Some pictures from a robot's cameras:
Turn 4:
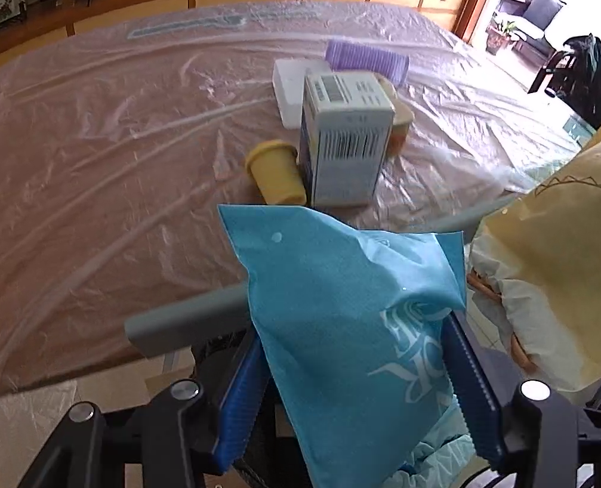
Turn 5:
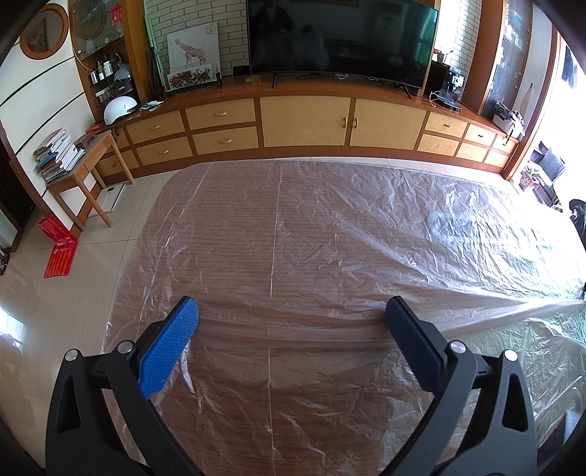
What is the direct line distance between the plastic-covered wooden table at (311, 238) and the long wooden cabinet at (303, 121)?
134.2 cm

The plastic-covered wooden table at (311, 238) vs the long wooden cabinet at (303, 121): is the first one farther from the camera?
Nope

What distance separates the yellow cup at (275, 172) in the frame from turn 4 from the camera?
22.5 cm

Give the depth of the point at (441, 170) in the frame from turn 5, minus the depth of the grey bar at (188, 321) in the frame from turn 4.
129.3 cm

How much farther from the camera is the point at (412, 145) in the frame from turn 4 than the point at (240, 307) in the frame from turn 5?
18.1 cm

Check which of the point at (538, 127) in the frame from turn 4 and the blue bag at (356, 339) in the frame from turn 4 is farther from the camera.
The point at (538, 127) in the frame from turn 4

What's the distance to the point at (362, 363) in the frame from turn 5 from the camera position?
9.5 cm

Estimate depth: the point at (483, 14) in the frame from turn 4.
213.8 cm

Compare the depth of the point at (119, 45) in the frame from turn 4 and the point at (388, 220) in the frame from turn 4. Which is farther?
The point at (119, 45) in the frame from turn 4

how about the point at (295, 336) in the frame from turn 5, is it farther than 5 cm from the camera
Yep

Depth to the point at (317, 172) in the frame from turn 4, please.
21.9 cm

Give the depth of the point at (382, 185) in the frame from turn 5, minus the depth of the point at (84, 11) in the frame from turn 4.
-97.6 cm

